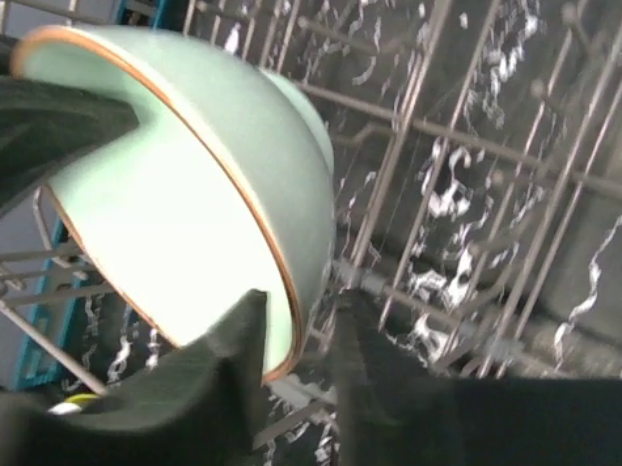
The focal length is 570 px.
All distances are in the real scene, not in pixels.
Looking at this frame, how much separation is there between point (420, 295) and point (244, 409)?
23.6 cm

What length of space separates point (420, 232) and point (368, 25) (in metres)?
0.130

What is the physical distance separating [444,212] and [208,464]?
0.266 meters

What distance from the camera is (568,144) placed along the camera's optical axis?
0.289 metres

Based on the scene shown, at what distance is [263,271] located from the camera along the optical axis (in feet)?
0.645

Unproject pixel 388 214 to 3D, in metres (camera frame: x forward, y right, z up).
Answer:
(0.346, 0.047, 0.012)

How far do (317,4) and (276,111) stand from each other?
0.802ft

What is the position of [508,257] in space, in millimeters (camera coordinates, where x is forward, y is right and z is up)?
(309, 109, -13)

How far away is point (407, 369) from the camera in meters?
0.090

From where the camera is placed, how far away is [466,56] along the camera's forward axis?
1.034 feet

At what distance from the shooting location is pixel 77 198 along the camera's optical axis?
0.686 ft

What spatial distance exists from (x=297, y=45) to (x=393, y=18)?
0.225ft

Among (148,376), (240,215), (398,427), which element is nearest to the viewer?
(398,427)

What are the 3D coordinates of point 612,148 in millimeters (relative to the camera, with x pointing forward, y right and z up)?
(279, 151, 42)

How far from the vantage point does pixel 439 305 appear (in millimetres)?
332

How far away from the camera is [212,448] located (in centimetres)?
8.5

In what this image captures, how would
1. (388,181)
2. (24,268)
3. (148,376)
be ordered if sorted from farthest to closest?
1. (24,268)
2. (388,181)
3. (148,376)

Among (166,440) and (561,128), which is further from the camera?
(561,128)

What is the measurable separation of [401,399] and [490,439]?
0.042 m

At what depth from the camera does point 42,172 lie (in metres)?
0.189

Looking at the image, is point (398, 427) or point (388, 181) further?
point (388, 181)

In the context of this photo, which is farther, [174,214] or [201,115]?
[174,214]

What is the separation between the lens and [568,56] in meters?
0.287
